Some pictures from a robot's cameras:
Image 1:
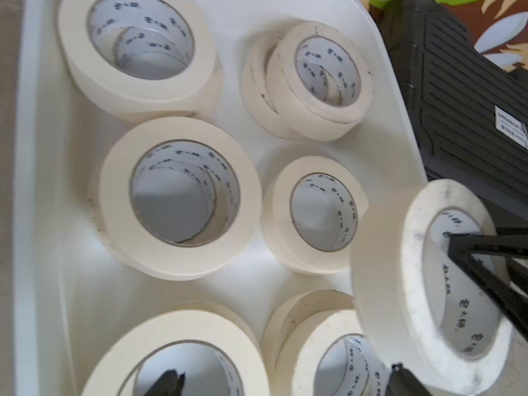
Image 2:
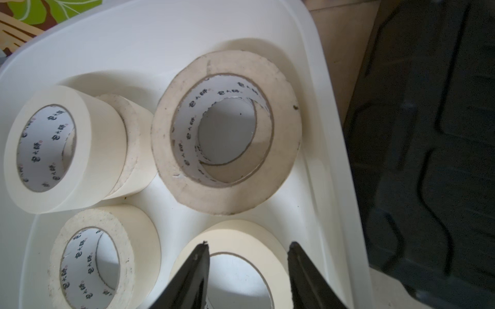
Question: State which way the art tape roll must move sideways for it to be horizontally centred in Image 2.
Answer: Right.

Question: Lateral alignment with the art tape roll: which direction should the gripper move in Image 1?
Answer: Right.

